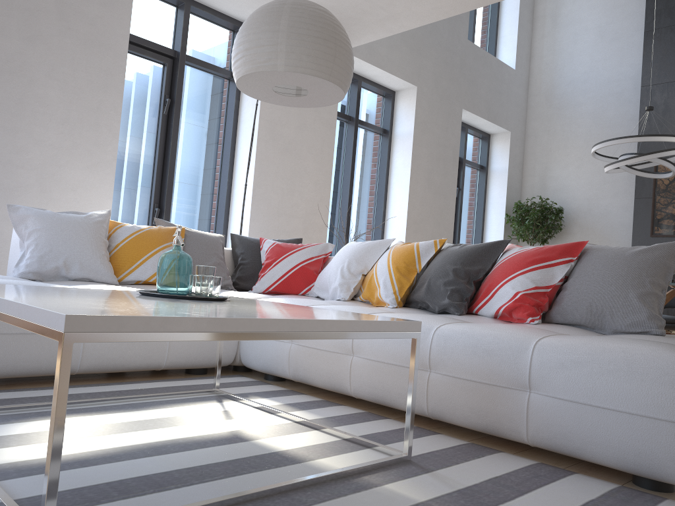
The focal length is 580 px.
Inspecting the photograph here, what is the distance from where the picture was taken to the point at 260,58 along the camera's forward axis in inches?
103

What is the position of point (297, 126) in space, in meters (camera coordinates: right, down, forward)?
(-0.40, -1.25, 5.79)

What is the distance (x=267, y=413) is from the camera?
7.49 feet

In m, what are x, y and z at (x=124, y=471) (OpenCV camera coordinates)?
(-0.55, 0.57, 1.51)

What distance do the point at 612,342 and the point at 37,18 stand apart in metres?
4.18

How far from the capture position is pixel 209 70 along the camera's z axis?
18.3 ft

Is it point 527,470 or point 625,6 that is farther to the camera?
point 625,6

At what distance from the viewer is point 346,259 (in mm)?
3538

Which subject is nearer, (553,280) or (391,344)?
(391,344)

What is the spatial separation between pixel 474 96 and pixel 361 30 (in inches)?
113

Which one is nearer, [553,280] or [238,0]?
[553,280]

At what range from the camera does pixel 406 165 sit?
281 inches

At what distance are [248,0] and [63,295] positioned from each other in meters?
4.33

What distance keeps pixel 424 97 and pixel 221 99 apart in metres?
2.72

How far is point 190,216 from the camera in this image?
5498 millimetres

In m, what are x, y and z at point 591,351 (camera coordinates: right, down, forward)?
(0.80, 0.31, 1.85)

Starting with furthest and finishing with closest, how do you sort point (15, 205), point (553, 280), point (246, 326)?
point (15, 205) > point (553, 280) > point (246, 326)

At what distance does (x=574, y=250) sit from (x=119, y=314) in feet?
7.07

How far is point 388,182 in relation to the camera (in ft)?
24.0

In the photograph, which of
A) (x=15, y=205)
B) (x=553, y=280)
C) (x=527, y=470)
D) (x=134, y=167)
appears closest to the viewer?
(x=527, y=470)

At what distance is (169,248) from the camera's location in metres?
3.52

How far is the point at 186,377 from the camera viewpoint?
2.96 meters

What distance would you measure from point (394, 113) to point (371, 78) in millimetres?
582
